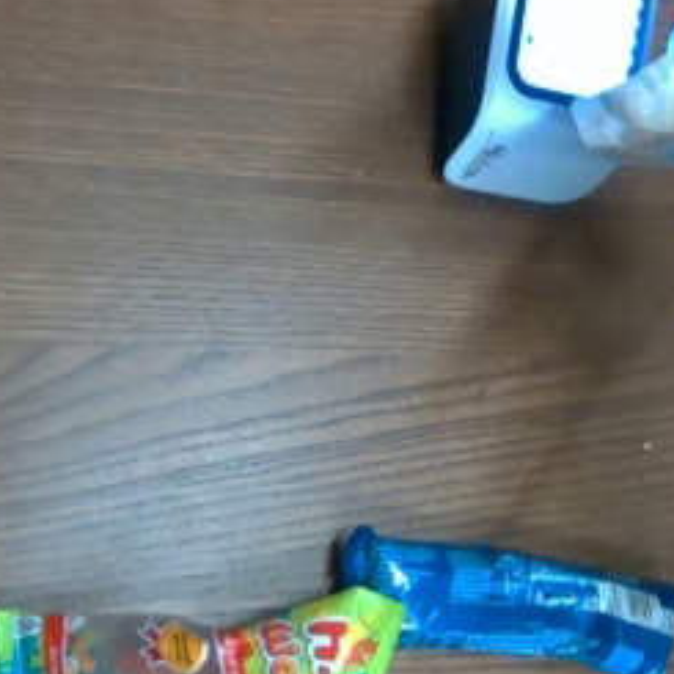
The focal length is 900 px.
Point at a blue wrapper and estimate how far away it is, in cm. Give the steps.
Location: (499, 601)
Opposite edges: (500, 652), (516, 552)
Span in the image = sqrt((516 - 500)**2 + (652 - 552)**2) = 101 px
Physical span ~ 4.8 cm
Distance from the camera = focal length * physical span / span in the image = 900 * 4.8 / 101 = 42.8 cm
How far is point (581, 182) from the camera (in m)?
0.481
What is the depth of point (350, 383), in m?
0.454
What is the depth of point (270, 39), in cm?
47.7
